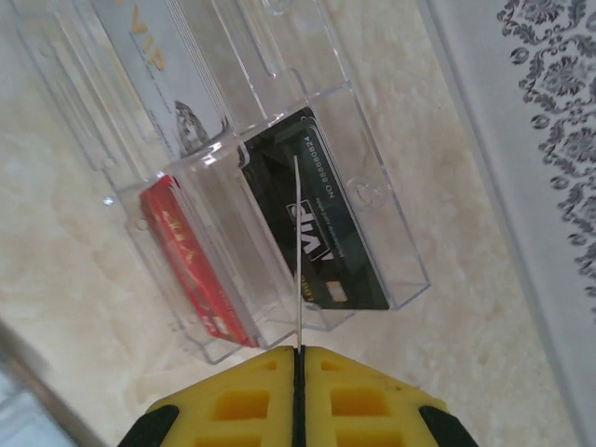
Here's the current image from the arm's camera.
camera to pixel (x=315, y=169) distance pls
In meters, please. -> Roughly 0.150 meters.
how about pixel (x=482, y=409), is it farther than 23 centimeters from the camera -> yes
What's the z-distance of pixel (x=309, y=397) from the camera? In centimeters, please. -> Estimated at 6.6 centimeters.
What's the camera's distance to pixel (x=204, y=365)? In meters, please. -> I'd estimate 0.217 meters.
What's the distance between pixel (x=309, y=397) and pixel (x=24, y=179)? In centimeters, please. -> ~18.5 centimeters
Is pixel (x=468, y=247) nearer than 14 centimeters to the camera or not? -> no
